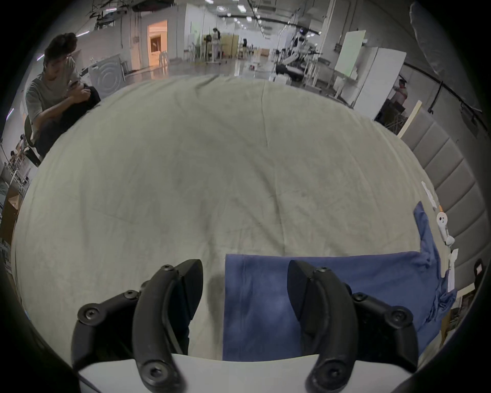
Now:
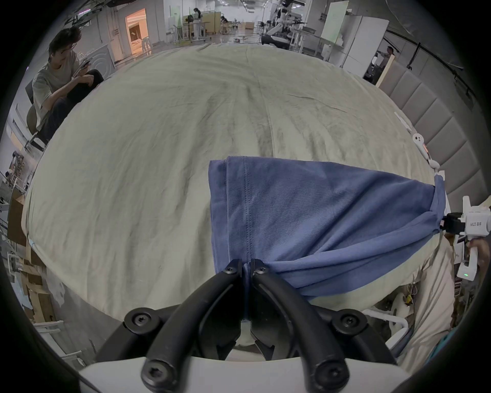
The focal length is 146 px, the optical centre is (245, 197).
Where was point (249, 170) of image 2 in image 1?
moved
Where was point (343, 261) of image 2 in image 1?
out of view
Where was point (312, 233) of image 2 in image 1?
out of view
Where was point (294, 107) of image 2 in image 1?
hidden
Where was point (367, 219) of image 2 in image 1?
out of view
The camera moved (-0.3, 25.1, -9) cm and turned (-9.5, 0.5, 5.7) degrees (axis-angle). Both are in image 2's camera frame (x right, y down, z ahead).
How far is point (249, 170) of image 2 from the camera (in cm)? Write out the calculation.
Match in image 1: it moved, so can't triangulate
Depth by eye ≈ 13.3 cm
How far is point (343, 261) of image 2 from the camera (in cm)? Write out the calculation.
Match in image 1: out of view, so can't triangulate
Depth by eye ≈ 11.4 cm
